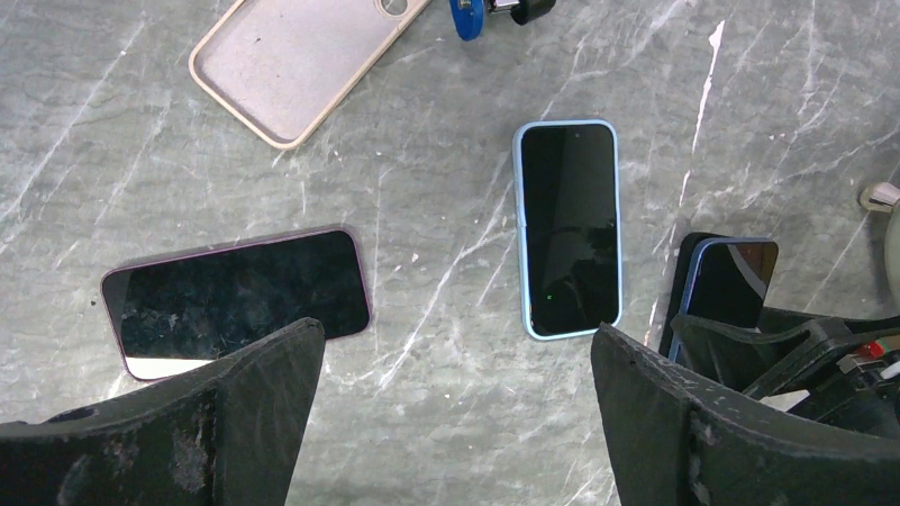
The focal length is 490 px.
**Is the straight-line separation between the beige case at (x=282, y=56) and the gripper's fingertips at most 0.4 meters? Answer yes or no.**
Yes

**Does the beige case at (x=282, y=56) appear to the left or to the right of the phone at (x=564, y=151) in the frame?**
Left

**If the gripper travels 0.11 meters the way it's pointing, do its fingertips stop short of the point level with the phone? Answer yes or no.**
Yes

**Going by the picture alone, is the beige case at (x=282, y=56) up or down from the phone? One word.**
Up

